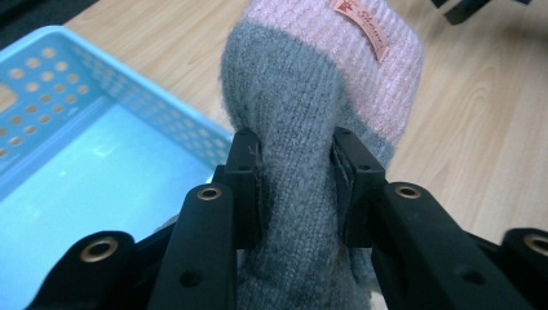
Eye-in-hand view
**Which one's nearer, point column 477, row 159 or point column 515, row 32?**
Point column 477, row 159 is nearer.

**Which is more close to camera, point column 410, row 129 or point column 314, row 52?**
It looks like point column 314, row 52 is nearer.

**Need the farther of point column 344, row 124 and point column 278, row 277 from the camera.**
Looks like point column 344, row 124.

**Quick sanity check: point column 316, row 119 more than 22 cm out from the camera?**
no

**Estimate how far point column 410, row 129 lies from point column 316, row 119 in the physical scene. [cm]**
Close to 23.6 cm.

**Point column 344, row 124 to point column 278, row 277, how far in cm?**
Close to 5.9 cm.

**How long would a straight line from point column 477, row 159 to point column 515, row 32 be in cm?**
It comes to 20.9 cm.

